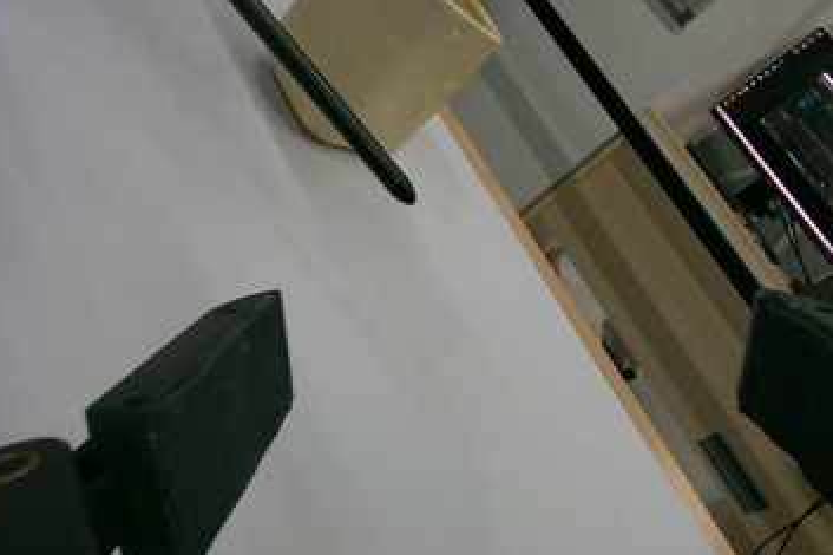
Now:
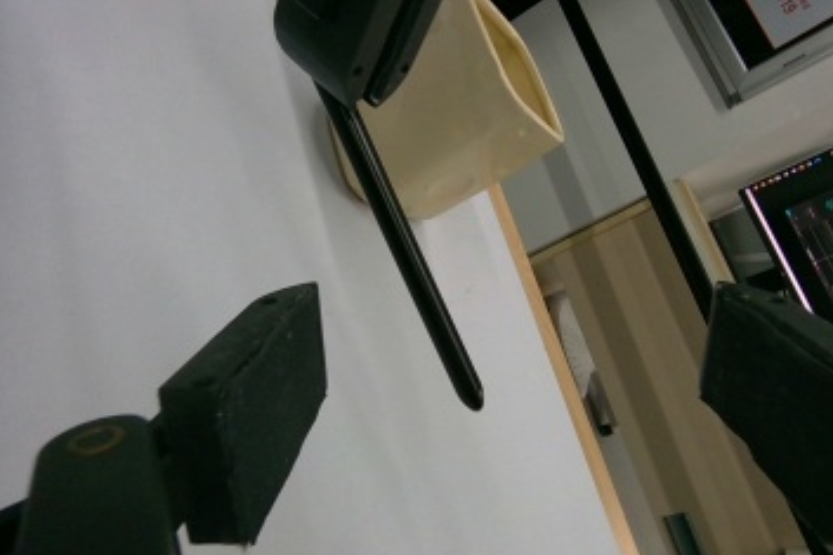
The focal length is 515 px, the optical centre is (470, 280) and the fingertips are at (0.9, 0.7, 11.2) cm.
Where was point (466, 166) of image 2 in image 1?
[411, 84]
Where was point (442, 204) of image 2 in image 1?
[401, 131]
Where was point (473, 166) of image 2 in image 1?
[418, 83]
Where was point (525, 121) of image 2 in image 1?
[456, 21]
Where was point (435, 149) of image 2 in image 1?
[377, 68]
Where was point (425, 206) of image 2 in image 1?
[386, 135]
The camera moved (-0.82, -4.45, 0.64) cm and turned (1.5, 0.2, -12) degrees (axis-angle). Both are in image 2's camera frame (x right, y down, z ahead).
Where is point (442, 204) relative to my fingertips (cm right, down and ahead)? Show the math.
Same point in image 1: (401, 131)
Lens distortion: small
Without the rotation = (401, 131) rotated by (-1.5, -0.2, 12) degrees = (431, 134)
Parallax in y = 134 - 204 = -70 px
Pixels from centre = 134 - 280 = -146 px
Depth = (focal length * move down - pixels from centre * move ahead) / parallax = (515 * (-4.45) - (-146) * 0.64) / (-70) = (-2291.75 - (-93.44)) / (-70) = -2198.31 / (-70) = 31.4 cm
Right of the camera = (x - centre x) * depth / focal length = (442 - 470) * 31.4 / 515 = -1.7 cm
Down from the camera = (y - centre y) * depth / focal length = (204 - 280) * 31.4 / 515 = -4.6 cm
Offset = (right, down, depth) - fingertips = (-1.7, -4.6, 31.4) - (0.9, 0.7, 11.2) = (-2.6, -5.3, 20.2) cm
Would closing now pinch that exact spot? no
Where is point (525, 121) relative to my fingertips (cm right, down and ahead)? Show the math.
Same point in image 1: (456, 21)
Lens distortion: small
Without the rotation = (456, 21) rotated by (-1.5, -0.2, 12) degrees = (506, 40)
Parallax in y = 40 - 121 = -81 px
Pixels from centre = 40 - 280 = -240 px
Depth = (focal length * move down - pixels from centre * move ahead) / parallax = (515 * (-4.45) - (-240) * 0.64) / (-81) = (-2291.75 - (-153.6)) / (-81) = -2138.15 / (-81) = 26.4 cm
Right of the camera = (x - centre x) * depth / focal length = (525 - 470) * 26.4 / 515 = 2.8 cm
Down from the camera = (y - centre y) * depth / focal length = (121 - 280) * 26.4 / 515 = -8.2 cm
Offset = (right, down, depth) - fingertips = (2.8, -8.2, 26.4) - (0.9, 0.7, 11.2) = (1.9, -8.9, 15.2) cm
Would closing now pinch that exact spot? no
